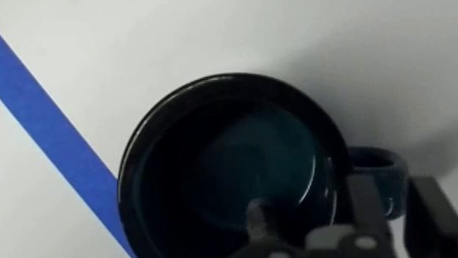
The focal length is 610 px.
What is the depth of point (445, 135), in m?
0.350
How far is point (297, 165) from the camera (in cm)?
30.6
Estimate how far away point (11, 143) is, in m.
0.347
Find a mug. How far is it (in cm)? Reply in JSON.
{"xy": [235, 142], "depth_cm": 30.8}
